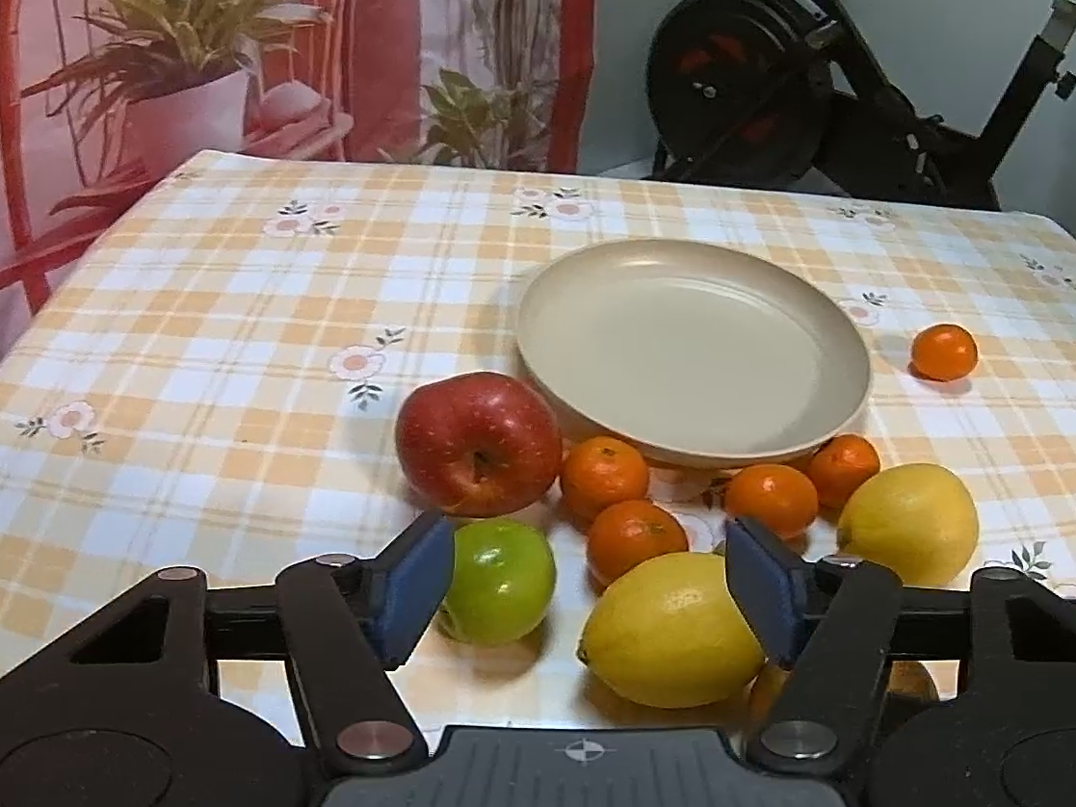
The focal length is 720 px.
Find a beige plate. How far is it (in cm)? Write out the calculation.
Position in the image: (679, 332)
Edge pixels: (518, 309), (866, 401)
Size in the image = √((866 − 518)² + (401 − 309)²) = 360 px
Real size ≈ 19.1 cm
Distance = focal length × real size / size in the image = 720 × 19.1 / 360 = 38.2 cm
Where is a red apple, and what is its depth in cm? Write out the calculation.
Position in the image: (479, 443)
Edge pixels: (399, 466), (556, 426)
Size in the image = √((556 − 399)² + (466 − 426)²) = 162 px
Real size ≈ 6.5 cm
Distance = focal length × real size / size in the image = 720 × 6.5 / 162 = 28.9 cm
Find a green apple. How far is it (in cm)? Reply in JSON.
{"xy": [501, 580], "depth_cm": 23.5}
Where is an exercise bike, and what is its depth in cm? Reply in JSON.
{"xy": [863, 60], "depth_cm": 123.5}
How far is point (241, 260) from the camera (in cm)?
45.1
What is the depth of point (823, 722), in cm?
6.2
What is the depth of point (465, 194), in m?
0.553
